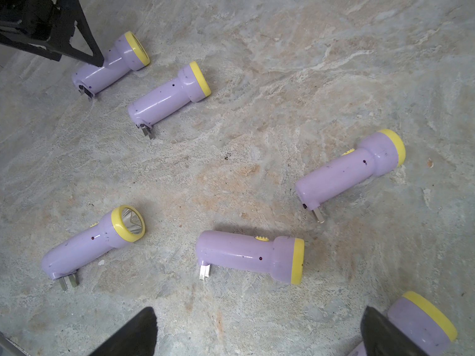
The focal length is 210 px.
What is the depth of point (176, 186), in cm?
30.5
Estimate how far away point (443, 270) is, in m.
0.23
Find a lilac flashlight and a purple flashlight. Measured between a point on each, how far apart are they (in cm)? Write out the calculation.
Lilac flashlight: at (377, 155), depth ≈ 23.4 cm
Purple flashlight: at (187, 88), depth ≈ 30.7 cm
Offset in the image plane ≈ 26.0 cm
Depth offset = 30.7 - 23.4 = 7.3 cm
Straight-line distance = sqrt(offset in the image plane^2 + depth offset^2) = sqrt(26.0^2 + 7.3^2) = 27.0 cm
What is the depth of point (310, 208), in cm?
24.7
